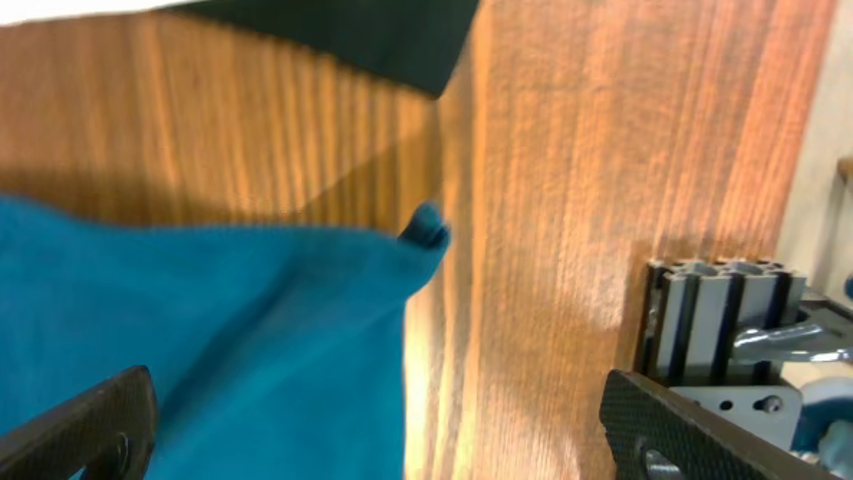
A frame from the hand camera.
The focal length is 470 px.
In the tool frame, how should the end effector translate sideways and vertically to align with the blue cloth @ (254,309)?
left 6.6 centimetres; down 6.2 centimetres
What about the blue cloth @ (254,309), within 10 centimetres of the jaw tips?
no
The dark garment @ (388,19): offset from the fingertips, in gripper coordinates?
left 0.1 centimetres; up 6.7 centimetres; forward 13.0 centimetres
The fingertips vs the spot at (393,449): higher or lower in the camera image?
higher
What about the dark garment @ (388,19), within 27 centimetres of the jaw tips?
yes
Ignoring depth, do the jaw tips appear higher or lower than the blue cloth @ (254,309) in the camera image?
lower
